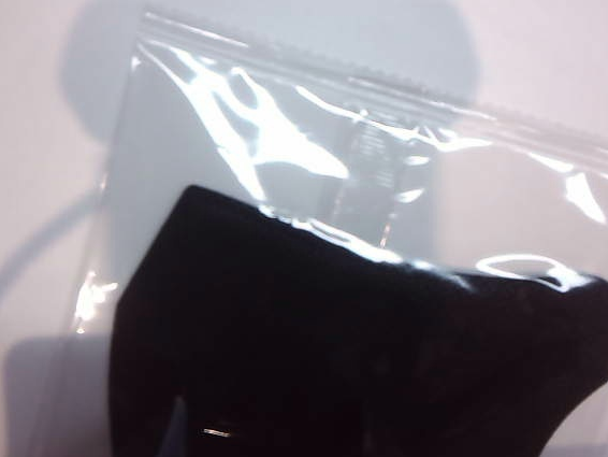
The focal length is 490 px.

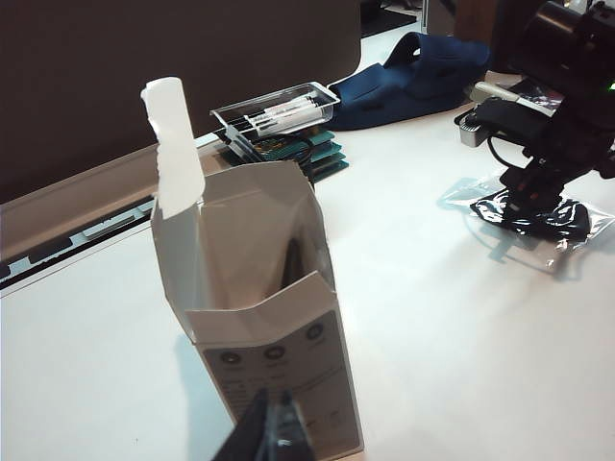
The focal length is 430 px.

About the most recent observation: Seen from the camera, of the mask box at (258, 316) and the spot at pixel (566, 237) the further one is the spot at pixel (566, 237).
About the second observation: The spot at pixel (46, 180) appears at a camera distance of 618 millimeters.
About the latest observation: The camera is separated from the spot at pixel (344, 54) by 849 millimeters.
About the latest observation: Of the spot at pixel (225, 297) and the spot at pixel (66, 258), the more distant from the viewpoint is the spot at pixel (66, 258).
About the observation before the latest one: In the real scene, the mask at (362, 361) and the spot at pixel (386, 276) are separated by 18 millimeters, point to point.
